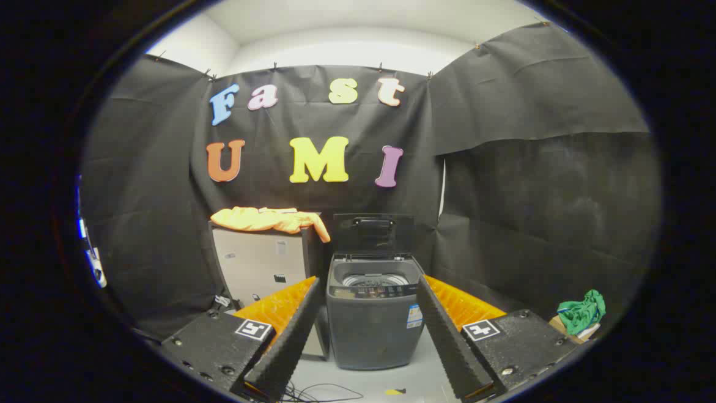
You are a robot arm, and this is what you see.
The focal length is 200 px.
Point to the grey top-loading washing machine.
<372, 313>
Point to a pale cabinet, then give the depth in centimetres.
<260, 263>, 59.1 centimeters
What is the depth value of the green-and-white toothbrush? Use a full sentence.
I don't see a green-and-white toothbrush.
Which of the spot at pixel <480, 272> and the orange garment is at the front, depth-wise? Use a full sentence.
Of the spot at pixel <480, 272> and the orange garment, the one in front from the camera's view is the orange garment.
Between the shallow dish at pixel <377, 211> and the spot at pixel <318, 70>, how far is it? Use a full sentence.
I'd need a view that shows the shallow dish, and this one doesn't.
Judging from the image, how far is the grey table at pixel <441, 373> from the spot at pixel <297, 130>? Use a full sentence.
I'd need a view that shows the grey table, and this one doesn't.
